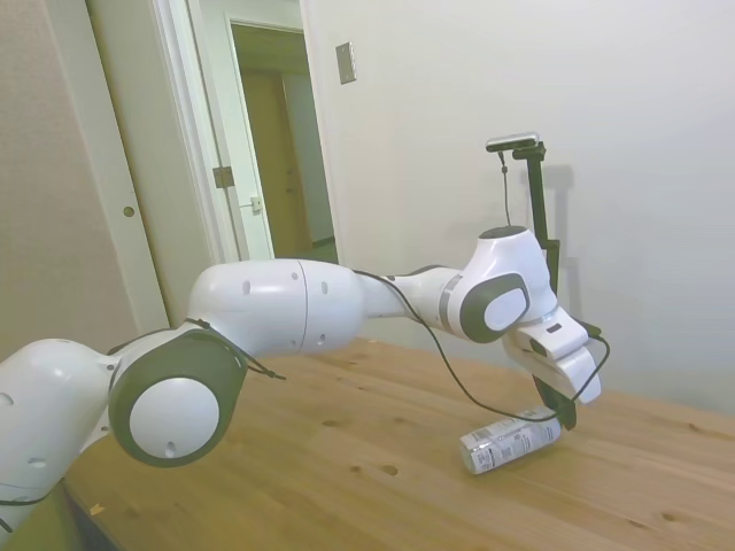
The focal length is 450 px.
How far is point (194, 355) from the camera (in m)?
0.40
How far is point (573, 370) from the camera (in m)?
0.60
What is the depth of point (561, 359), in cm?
61.2
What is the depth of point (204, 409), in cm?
38.5
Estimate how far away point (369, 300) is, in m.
0.63
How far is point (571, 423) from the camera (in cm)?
71.6
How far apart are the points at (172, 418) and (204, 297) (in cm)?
12.1
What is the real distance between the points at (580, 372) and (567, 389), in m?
0.04
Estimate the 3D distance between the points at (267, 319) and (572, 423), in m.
0.53
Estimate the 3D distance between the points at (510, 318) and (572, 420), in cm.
25.2
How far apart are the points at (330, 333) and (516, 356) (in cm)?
40.5
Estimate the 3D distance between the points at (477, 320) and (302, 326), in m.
0.23
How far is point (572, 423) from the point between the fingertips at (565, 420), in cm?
2.1
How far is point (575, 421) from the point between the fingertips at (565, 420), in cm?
2.1
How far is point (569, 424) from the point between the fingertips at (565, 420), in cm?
2.3
